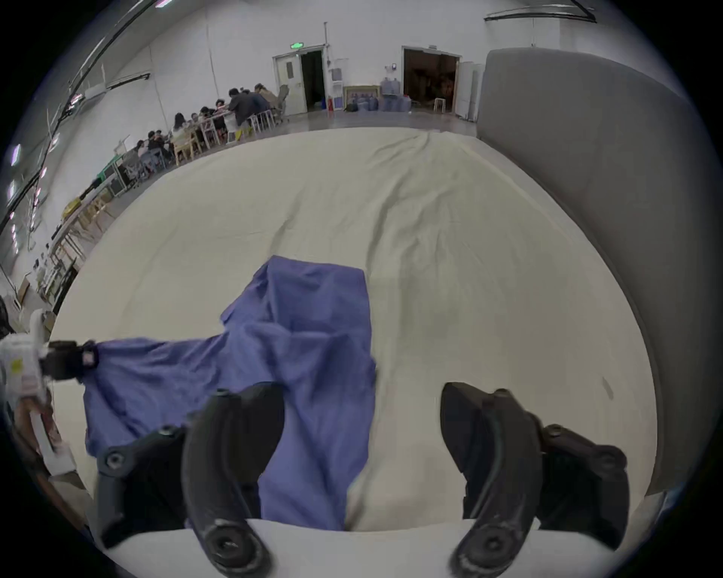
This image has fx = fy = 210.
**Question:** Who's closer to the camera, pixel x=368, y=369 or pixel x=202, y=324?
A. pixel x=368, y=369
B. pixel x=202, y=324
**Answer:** A. pixel x=368, y=369

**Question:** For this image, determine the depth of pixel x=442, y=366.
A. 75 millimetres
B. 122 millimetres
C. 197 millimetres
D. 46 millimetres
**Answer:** C. 197 millimetres

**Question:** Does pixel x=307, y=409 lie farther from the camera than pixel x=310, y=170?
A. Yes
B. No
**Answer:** B. No

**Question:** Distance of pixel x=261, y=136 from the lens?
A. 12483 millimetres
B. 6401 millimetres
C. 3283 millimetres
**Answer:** C. 3283 millimetres

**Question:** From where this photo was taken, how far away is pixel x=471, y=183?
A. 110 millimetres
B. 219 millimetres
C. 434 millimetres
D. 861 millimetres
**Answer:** C. 434 millimetres

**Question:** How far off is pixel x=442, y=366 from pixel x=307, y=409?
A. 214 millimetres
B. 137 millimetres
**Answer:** B. 137 millimetres

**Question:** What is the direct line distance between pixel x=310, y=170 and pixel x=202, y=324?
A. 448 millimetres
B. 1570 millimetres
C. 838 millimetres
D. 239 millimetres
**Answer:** A. 448 millimetres

